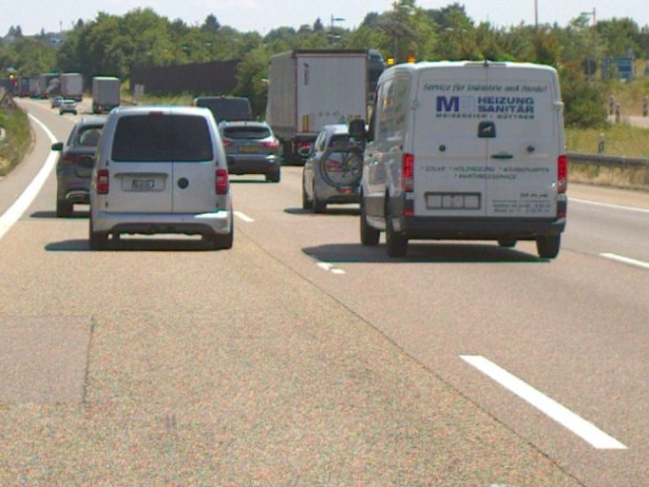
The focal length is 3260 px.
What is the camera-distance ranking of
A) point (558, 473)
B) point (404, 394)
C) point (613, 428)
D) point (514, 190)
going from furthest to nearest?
point (514, 190) → point (404, 394) → point (613, 428) → point (558, 473)

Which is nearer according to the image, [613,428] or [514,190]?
[613,428]

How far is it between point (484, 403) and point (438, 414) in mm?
659

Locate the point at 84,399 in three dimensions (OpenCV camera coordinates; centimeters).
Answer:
(-135, 87, 1834)

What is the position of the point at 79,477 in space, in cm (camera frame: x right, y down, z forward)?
(-108, 103, 1437)

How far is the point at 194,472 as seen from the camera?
14535 mm

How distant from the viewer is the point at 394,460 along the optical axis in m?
15.2

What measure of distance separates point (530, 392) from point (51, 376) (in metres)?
2.99

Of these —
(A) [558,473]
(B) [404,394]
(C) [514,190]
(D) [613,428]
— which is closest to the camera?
(A) [558,473]

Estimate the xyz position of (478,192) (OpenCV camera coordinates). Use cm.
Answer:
(172, -57, 3642)

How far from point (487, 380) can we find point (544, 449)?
4025 millimetres

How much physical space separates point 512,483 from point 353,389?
5.10 meters

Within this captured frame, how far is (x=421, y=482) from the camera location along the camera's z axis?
47.1ft

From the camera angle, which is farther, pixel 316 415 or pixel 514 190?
pixel 514 190

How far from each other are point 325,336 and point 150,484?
999 centimetres

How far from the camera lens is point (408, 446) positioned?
16.0 metres

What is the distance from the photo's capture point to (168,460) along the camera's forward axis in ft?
49.1

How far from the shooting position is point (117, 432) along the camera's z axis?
649 inches

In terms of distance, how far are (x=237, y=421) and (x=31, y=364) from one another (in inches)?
154

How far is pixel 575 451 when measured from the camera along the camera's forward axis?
15681mm

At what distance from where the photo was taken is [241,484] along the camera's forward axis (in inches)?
554

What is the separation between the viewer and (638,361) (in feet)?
70.9
